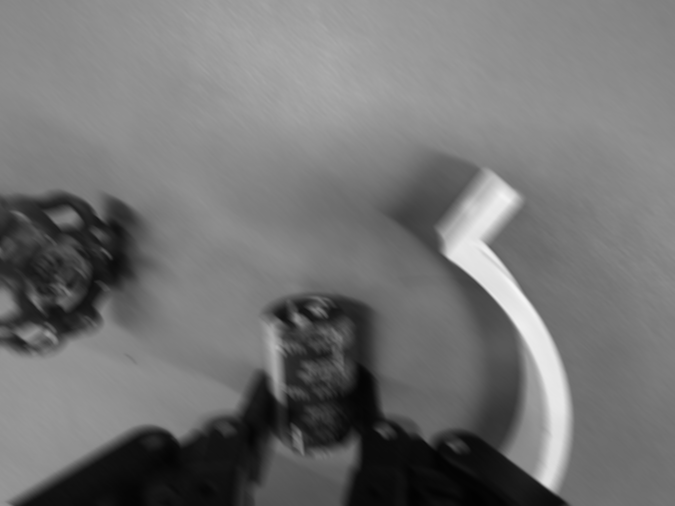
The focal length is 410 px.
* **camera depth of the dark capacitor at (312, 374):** 13.0 cm
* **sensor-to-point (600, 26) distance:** 11.4 cm
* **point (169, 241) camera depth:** 14.6 cm
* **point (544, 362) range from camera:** 13.0 cm
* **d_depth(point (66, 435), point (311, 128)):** 4.8 cm
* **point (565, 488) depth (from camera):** 15.9 cm
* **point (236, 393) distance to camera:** 16.2 cm
